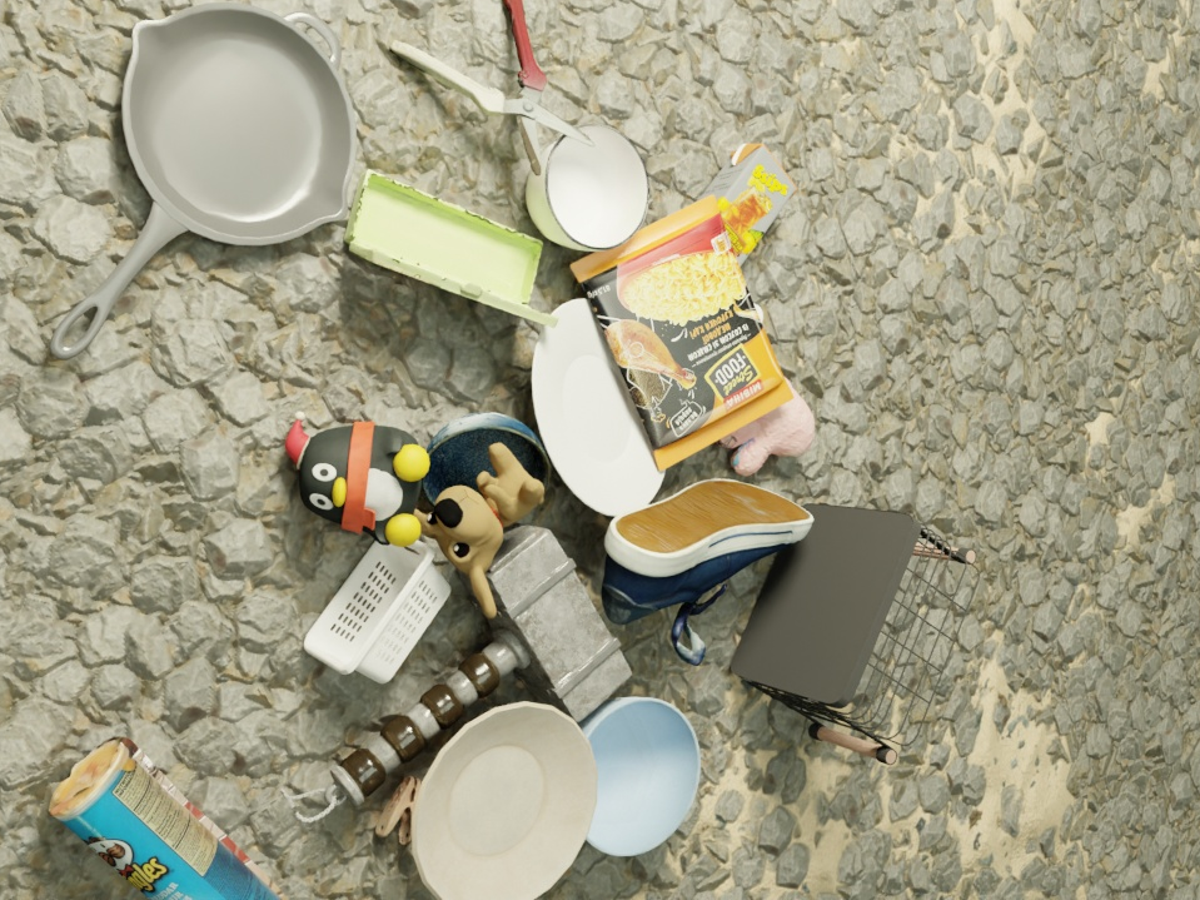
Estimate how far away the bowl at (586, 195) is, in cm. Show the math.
Endpoints: (586, 124), (586, 251)
True span ≈ 11.9 cm
Span in the image = 251 - 124 = 127 px
Focal length ≈ 1150 px
Depth = focal length · true span / span in the image = 1150 · 11.9 / 127 = 107.8 cm
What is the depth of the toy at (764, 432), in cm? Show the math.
Endpoints: (730, 467), (812, 412)
True span ≈ 10.3 cm
Span in the image = √((812 - 730)² + (467 - 412)²) = 99 px
Depth = focal length · true span / span in the image = 1150 · 10.3 / 99 = 119.6 cm
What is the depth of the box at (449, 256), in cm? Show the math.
Endpoints: (345, 233), (555, 320)
True span ≈ 20.0 cm
Span in the image = √((555 - 345)² + (320 - 233)²) = 227 px
Depth = focal length · true span / span in the image = 1150 · 20.0 / 227 = 101.3 cm
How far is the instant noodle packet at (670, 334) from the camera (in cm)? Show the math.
Endpoints: (655, 221), (743, 426)
True span ≈ 21.7 cm
Span in the image = √((743 - 655)² + (426 - 221)²) = 223 px
Depth = focal length · true span / span in the image = 1150 · 21.7 / 223 = 111.9 cm
